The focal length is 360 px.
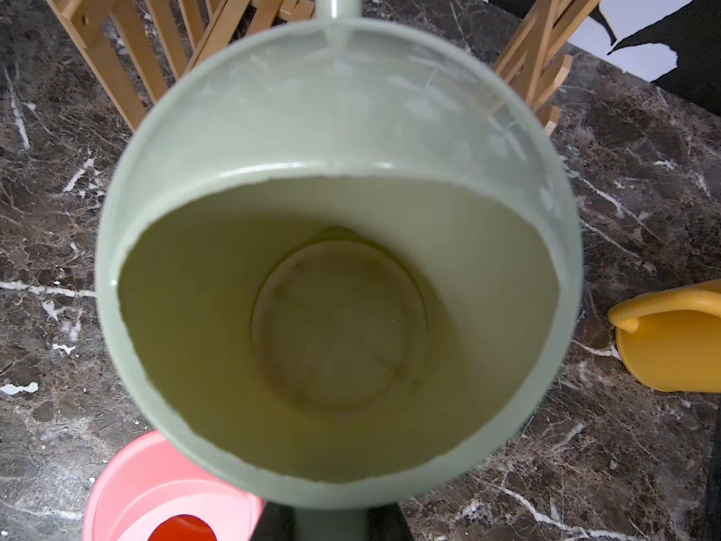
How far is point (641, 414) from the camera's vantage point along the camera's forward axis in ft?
1.256

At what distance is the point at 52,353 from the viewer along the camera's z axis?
28.3 cm

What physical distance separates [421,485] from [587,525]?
390 millimetres

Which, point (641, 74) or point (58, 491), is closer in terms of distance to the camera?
point (58, 491)

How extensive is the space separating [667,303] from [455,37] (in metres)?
0.336

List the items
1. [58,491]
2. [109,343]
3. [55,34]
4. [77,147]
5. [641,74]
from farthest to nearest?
[641,74], [55,34], [77,147], [58,491], [109,343]

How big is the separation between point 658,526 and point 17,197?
67.5 centimetres

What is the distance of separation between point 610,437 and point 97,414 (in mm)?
483

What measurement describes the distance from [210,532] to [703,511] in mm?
470

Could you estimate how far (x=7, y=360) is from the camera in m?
0.275

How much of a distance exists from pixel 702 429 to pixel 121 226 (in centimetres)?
53.7

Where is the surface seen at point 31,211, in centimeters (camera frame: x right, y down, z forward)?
(-30.5, -5.1, 30.6)

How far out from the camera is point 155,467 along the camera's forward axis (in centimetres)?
17.8

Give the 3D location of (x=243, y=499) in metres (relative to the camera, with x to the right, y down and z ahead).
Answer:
(-0.065, 0.117, 0.184)

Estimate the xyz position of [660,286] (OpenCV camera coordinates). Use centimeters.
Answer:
(32.3, 1.8, 42.2)

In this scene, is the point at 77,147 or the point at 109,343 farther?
the point at 77,147

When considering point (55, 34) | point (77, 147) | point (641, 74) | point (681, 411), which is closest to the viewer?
point (77, 147)

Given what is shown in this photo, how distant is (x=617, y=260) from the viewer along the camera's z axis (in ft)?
1.377

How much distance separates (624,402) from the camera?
15.04 inches

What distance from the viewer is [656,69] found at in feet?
1.589

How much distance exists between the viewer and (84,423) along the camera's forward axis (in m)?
0.276

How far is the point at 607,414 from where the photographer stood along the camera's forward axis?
0.375 metres

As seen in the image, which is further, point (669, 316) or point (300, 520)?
point (669, 316)
